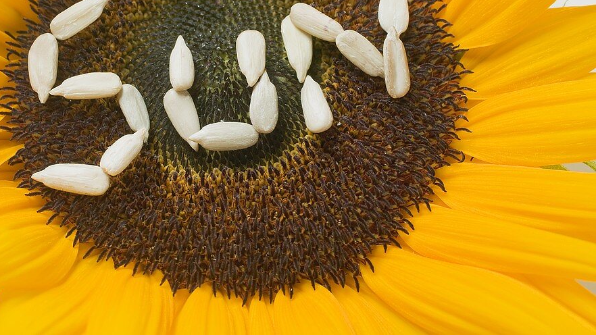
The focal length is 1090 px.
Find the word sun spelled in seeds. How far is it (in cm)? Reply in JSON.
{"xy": [186, 78], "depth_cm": 16.8}
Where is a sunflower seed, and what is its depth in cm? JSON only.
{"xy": [74, 178], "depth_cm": 16.5}
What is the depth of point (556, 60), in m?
0.170
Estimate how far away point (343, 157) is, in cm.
16.6
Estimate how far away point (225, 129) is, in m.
0.165
